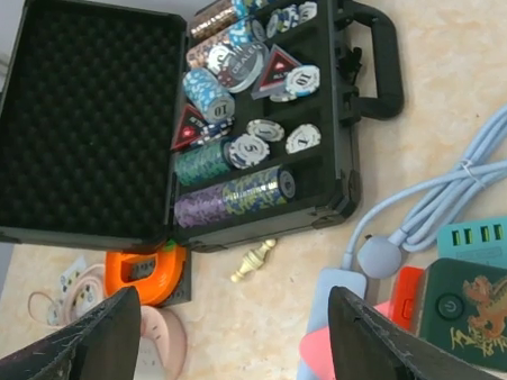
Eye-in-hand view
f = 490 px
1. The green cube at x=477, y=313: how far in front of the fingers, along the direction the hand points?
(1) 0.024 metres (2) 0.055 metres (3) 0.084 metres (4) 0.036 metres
2
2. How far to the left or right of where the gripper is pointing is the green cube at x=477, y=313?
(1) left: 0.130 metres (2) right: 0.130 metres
2
